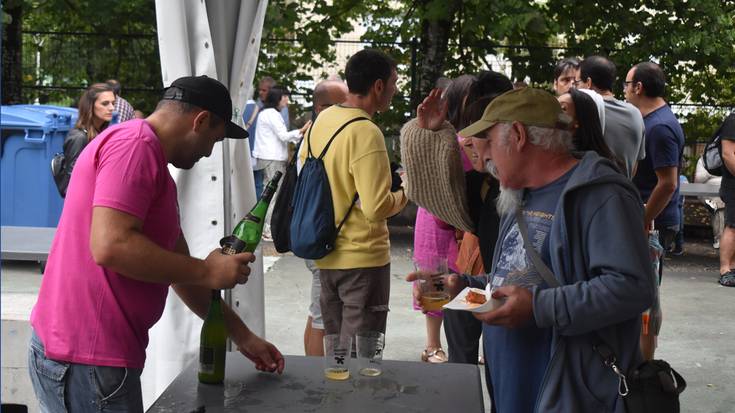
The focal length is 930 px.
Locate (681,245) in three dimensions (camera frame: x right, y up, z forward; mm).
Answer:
(3789, -471, 11227)

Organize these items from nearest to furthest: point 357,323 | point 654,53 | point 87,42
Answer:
point 357,323, point 654,53, point 87,42

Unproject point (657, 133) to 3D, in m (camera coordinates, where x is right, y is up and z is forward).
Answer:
(1.83, 0.46, 5.86)

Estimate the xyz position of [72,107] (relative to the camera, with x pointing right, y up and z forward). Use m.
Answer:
(-4.11, 1.38, 12.96)

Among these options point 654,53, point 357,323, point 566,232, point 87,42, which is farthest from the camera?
point 87,42

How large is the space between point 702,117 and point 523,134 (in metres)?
11.7

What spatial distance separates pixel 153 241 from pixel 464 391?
3.45ft

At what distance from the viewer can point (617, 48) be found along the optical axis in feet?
39.4

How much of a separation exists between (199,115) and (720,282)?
8.41 m

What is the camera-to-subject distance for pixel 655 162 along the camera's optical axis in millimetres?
5836

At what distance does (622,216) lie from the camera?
249cm

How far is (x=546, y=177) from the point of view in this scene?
2.76 metres

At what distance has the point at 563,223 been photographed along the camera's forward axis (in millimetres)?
2564

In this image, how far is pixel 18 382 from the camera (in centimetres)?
509

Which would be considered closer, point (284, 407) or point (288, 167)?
point (284, 407)

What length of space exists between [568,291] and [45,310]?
1537 millimetres

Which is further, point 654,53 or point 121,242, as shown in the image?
point 654,53

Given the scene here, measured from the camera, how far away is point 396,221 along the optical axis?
45.0 ft

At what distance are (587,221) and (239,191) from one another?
242 cm

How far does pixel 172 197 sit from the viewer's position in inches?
112

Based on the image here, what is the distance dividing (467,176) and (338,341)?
1.42m

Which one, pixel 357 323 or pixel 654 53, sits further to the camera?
pixel 654 53

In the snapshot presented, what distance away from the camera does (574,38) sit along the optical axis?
41.0 feet
